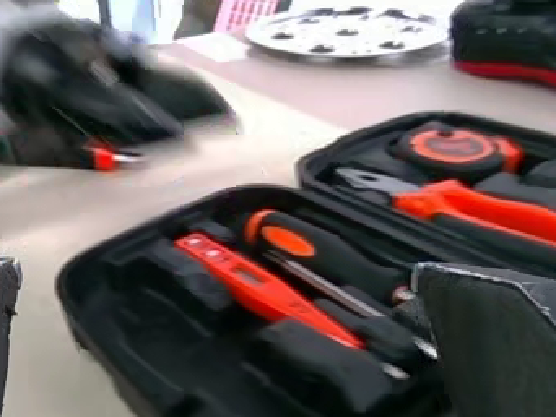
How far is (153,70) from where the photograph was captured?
0.302 meters

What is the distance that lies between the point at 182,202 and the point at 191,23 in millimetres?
911

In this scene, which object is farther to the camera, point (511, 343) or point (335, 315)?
point (335, 315)

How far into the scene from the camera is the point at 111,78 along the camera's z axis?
287 mm

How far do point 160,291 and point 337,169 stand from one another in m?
0.134

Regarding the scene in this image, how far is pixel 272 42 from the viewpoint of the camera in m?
0.687

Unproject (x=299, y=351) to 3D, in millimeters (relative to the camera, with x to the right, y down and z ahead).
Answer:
(7, 50, 226)

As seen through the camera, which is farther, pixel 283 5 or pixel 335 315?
pixel 283 5

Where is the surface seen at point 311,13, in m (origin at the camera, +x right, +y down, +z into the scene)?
(0.036, -0.232, 0.800)

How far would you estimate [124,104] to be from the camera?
26.9 centimetres

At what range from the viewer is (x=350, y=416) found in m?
0.207

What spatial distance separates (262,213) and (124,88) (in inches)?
3.48

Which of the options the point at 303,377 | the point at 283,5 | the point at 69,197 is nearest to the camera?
the point at 303,377

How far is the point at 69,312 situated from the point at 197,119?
0.115 metres

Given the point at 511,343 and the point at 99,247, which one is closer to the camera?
the point at 511,343

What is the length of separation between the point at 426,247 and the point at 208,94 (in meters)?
0.122

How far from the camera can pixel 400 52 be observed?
643mm

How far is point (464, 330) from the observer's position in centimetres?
9.4

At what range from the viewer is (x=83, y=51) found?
11.13 inches

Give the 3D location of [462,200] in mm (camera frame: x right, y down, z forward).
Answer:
(85, -3, 321)

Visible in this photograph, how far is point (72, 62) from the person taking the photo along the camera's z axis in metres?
0.278

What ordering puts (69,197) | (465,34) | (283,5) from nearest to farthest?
1. (69,197)
2. (465,34)
3. (283,5)

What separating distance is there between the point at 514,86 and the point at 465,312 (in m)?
0.517
